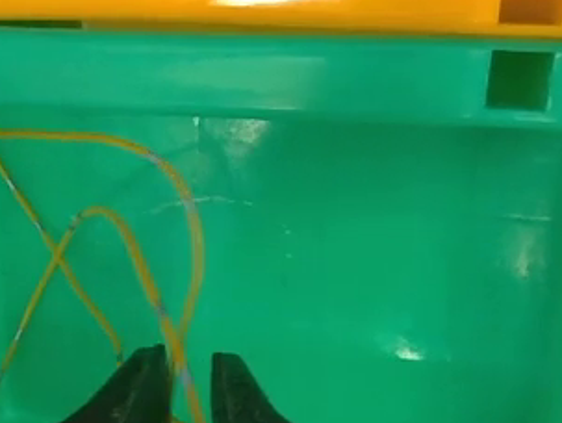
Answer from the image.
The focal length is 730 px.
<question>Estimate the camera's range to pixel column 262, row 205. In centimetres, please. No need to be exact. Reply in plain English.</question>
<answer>The depth of pixel column 262, row 205 is 18 cm.</answer>
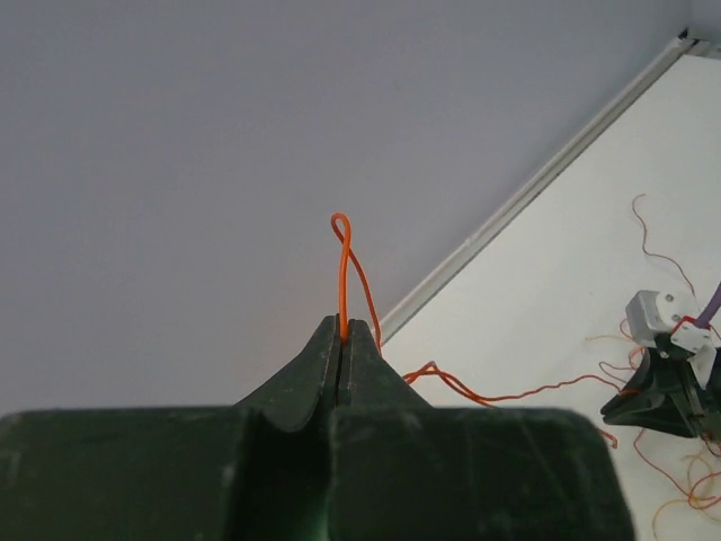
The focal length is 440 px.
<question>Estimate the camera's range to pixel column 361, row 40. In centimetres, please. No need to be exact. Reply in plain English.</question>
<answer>The depth of pixel column 361, row 40 is 53 cm.</answer>
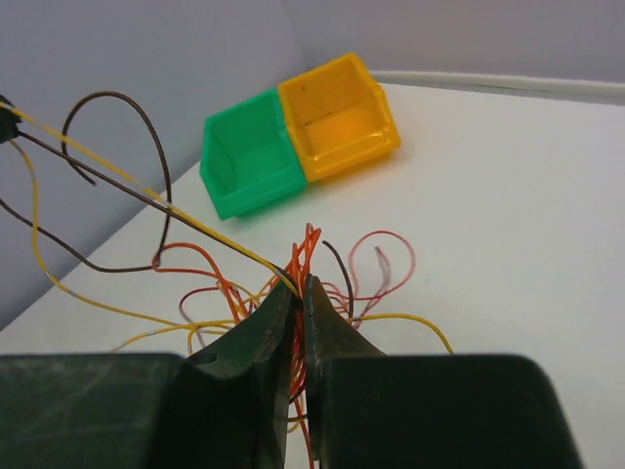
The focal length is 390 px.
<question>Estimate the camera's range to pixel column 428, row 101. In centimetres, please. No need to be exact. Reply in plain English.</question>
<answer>The depth of pixel column 428, row 101 is 54 cm.</answer>
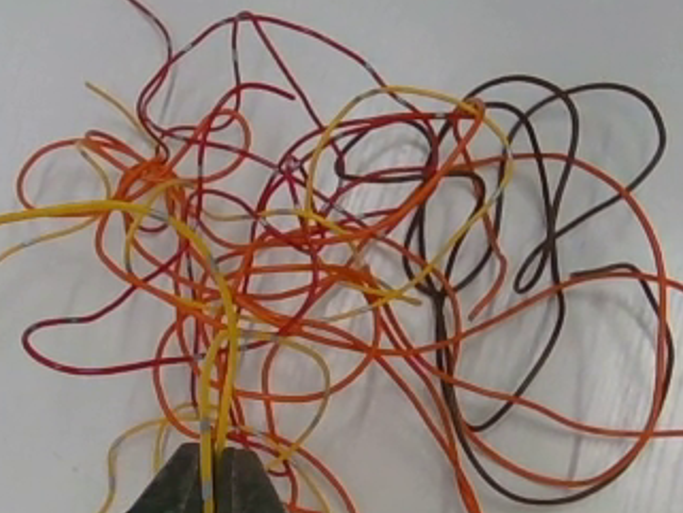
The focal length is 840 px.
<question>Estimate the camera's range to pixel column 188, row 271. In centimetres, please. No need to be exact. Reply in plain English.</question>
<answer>The depth of pixel column 188, row 271 is 28 cm.</answer>
